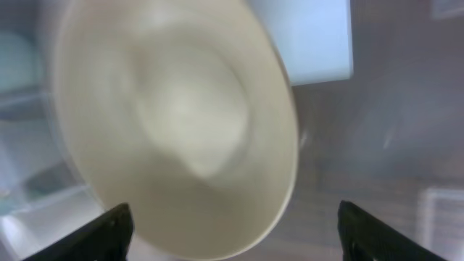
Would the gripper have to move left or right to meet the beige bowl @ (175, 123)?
left
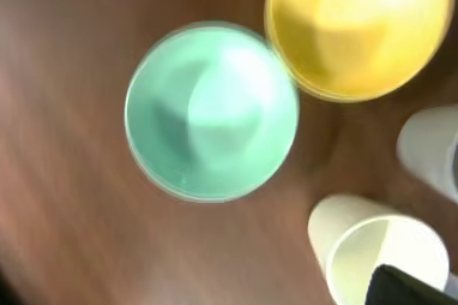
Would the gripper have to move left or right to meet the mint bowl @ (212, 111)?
right
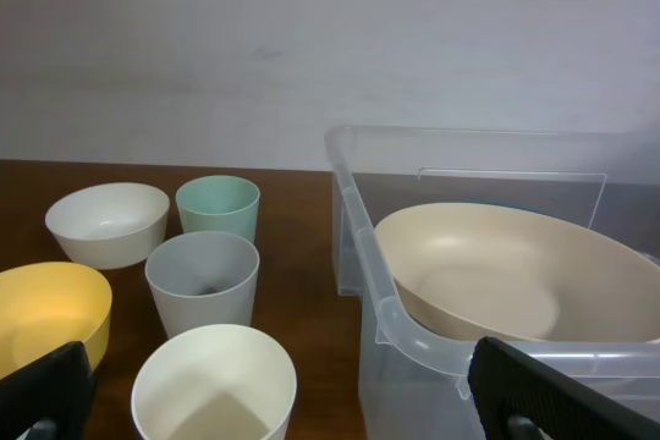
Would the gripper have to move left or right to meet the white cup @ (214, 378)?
left
